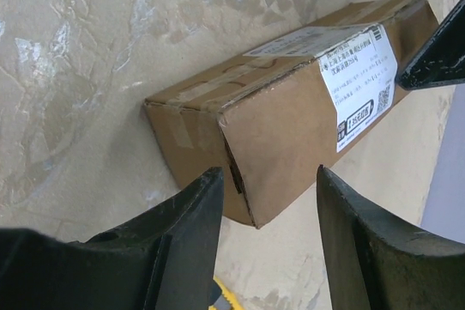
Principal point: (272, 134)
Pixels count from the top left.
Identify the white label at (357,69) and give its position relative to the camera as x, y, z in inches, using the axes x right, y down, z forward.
(2.1, -1.6, 8.3)
